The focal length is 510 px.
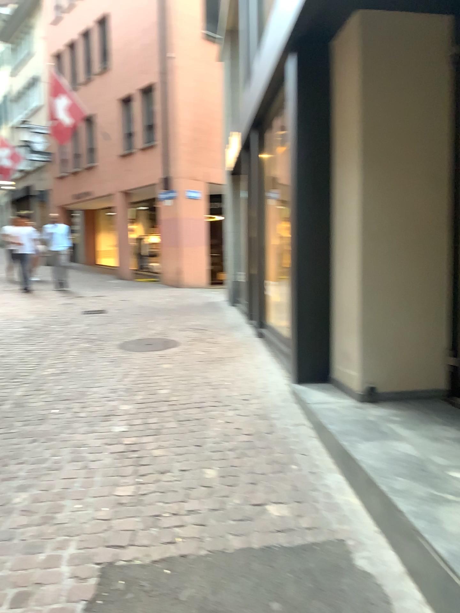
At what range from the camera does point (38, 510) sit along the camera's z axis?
2.40 m

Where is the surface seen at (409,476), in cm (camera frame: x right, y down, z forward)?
(80, 78, 223)

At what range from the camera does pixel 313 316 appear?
399 cm

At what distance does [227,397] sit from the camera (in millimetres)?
3924

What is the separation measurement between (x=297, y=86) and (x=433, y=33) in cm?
101

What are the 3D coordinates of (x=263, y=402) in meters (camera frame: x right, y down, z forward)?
(0.26, 0.77, 3.81)

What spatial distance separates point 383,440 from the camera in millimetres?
2676

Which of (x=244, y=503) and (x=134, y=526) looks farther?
(x=244, y=503)

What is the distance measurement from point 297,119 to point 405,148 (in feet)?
3.07

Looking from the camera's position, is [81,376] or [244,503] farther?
[81,376]

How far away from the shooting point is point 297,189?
3.96m

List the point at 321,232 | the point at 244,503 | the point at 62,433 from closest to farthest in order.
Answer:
the point at 244,503 < the point at 62,433 < the point at 321,232

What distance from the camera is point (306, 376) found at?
407cm

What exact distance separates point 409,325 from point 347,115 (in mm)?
1528

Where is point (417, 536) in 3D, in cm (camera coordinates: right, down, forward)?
(67, 85, 181)

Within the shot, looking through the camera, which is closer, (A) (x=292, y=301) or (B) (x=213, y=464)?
(B) (x=213, y=464)

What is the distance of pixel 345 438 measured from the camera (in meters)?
2.76

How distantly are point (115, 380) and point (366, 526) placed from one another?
9.13 feet

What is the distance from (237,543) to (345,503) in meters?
0.58

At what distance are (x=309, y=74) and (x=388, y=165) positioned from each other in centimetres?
106

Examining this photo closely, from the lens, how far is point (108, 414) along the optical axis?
3641 millimetres

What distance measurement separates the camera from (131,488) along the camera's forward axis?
8.44 ft

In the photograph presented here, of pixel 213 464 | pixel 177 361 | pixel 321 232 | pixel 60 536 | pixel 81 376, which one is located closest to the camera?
pixel 60 536
